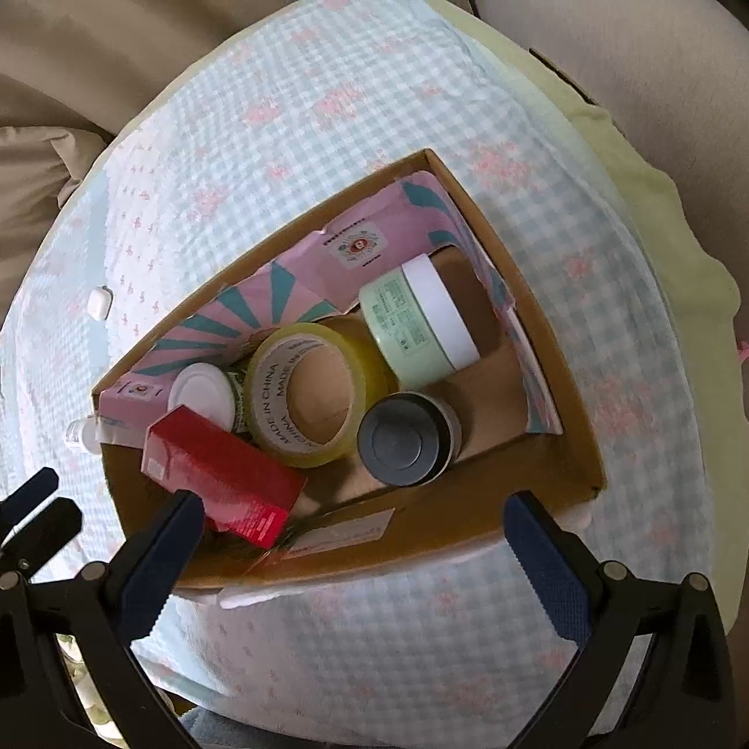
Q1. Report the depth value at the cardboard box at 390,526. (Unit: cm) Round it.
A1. 17 centimetres

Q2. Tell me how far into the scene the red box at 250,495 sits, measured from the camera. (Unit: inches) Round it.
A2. 7 inches

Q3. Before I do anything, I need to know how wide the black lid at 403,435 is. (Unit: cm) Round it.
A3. 5 centimetres

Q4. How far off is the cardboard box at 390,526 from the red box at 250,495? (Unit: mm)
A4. 81 millimetres

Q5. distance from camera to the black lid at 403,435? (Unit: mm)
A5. 181 millimetres

